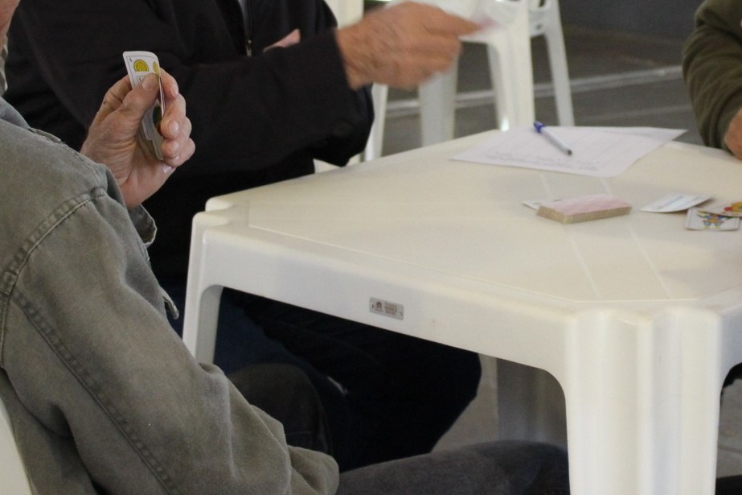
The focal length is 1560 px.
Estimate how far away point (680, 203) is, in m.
1.816
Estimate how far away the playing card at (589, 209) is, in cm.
176.5
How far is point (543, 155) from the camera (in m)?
2.078
